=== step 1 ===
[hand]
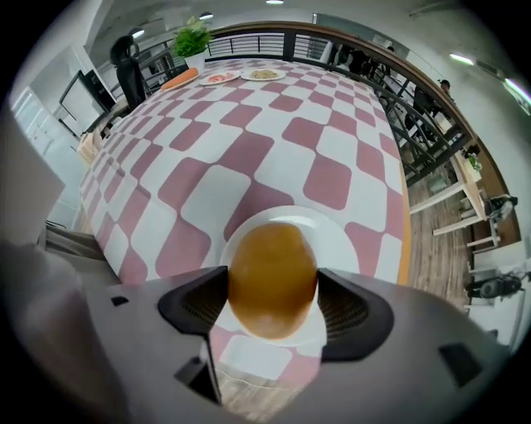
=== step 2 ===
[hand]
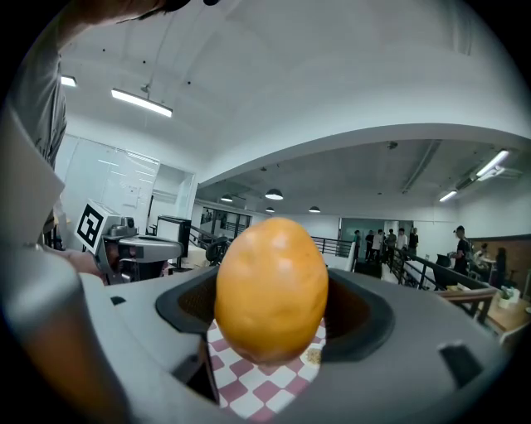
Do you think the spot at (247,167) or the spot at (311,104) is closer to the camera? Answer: The spot at (311,104).
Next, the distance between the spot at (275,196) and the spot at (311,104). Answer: 263.9 centimeters.
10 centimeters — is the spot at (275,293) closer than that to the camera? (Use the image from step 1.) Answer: Yep.
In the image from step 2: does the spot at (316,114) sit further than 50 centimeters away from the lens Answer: Yep.
